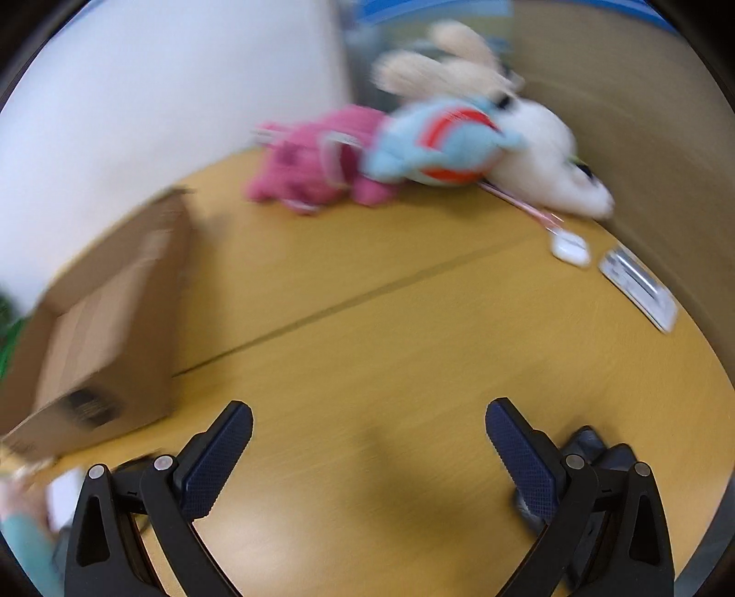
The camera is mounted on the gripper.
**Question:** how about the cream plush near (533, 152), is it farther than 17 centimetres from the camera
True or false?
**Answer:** True.

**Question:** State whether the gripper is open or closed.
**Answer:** open

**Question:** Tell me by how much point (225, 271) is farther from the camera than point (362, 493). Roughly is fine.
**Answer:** Point (225, 271) sits 16 centimetres further back.

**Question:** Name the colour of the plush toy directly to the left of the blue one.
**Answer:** pink

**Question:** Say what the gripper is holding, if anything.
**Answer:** nothing

